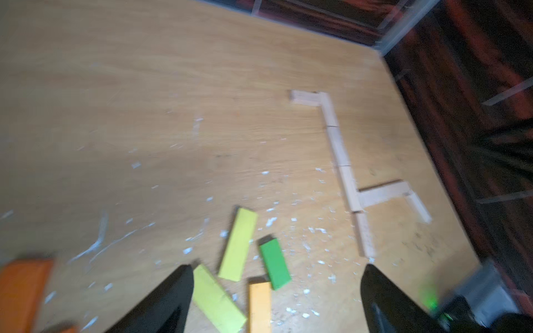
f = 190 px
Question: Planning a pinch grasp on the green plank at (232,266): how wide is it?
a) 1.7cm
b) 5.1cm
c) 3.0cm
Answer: c) 3.0cm

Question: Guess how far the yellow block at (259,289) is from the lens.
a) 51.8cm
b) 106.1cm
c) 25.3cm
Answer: c) 25.3cm

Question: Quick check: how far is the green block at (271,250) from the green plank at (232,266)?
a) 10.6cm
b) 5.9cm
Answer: b) 5.9cm

